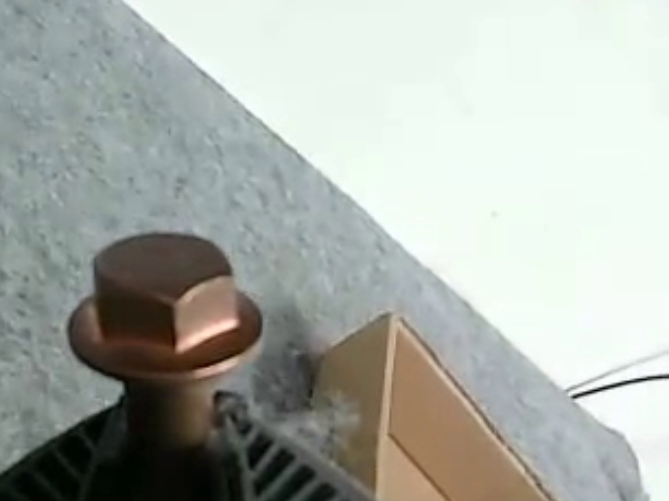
From the camera, pixel 593,445 is more distant than the copper-coloured hex-head bolt at pixel 165,313 by 61.8 centimetres.
Pixel 217,473 appears at a camera distance of 11.6 centimetres.
In this image, the depth of pixel 573,270 is roughly 63.9 centimetres.
